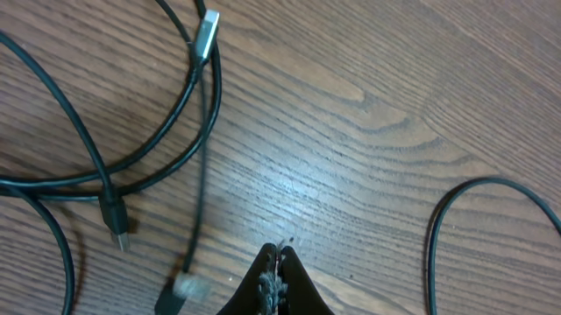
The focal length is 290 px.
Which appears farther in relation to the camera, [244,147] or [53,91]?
[244,147]

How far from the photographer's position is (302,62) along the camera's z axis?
0.612ft

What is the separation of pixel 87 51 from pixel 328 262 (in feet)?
0.611

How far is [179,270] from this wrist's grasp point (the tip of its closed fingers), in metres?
0.088

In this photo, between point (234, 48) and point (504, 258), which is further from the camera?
point (504, 258)

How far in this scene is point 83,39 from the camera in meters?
0.155

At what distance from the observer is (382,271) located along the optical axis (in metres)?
0.189

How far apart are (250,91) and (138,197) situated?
0.290 feet

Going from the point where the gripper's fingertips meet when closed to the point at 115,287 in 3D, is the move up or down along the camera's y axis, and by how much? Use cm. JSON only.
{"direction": "down", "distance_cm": 3.4}

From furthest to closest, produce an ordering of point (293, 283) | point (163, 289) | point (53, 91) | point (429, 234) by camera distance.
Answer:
point (429, 234) > point (163, 289) > point (53, 91) > point (293, 283)

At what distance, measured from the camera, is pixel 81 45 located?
0.155 m

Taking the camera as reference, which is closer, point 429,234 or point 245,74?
point 245,74

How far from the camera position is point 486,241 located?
213 millimetres

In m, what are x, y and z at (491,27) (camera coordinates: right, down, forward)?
(0.173, -0.108, 0.232)

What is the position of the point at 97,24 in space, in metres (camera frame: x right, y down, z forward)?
(-0.103, -0.075, 0.158)

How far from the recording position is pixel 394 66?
0.205m

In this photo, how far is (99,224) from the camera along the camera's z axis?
0.490 feet

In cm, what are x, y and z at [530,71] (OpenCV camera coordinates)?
(21.2, -7.4, 23.9)

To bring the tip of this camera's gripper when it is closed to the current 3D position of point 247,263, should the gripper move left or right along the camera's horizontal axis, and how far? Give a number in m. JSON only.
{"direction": "left", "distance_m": 0.019}

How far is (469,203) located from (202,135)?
19.8 cm

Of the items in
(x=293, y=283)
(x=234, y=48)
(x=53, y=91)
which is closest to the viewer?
(x=293, y=283)

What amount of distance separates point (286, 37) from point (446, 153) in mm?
143

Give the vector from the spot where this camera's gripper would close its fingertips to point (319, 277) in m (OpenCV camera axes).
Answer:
(0.025, 0.041, 0.082)

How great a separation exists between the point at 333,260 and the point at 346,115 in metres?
0.095

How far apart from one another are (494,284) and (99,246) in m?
0.268

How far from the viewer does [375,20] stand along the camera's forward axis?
0.669ft

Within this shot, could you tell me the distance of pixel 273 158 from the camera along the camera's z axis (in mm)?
176
